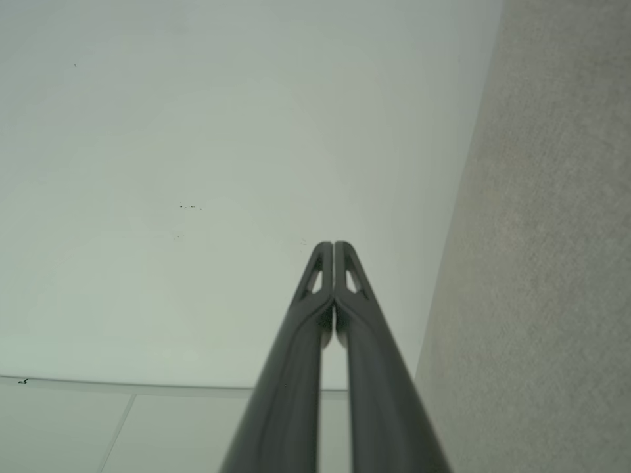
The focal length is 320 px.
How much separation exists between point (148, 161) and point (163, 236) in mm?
152

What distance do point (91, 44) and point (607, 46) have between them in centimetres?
62.5

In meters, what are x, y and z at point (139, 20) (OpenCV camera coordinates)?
(-0.259, -0.319, 0.465)

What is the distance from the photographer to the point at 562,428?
17.6 cm

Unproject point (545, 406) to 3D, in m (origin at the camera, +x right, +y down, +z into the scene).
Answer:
(0.144, 0.106, 0.188)

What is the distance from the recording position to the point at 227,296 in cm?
71.3

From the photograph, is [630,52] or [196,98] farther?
[196,98]

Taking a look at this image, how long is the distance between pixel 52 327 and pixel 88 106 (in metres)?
0.560

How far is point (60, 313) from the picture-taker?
745mm

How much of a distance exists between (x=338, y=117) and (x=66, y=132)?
0.465 meters

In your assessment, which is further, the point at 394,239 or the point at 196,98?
the point at 394,239

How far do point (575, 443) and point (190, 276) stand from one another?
0.666 meters

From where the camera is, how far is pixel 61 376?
0.857 metres

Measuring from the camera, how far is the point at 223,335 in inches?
30.63

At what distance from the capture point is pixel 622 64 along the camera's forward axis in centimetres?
13.7

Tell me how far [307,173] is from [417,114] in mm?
206

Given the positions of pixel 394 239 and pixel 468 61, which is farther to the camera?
pixel 394 239

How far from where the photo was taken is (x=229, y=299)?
0.719 meters

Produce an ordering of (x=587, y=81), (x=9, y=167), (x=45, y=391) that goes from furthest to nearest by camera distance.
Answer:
(x=45, y=391) > (x=9, y=167) > (x=587, y=81)

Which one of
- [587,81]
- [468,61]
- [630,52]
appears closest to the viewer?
[630,52]

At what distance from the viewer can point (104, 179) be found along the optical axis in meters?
0.584

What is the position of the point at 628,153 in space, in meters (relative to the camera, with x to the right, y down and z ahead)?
(0.144, -0.038, 0.134)

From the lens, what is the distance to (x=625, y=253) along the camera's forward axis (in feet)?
0.445
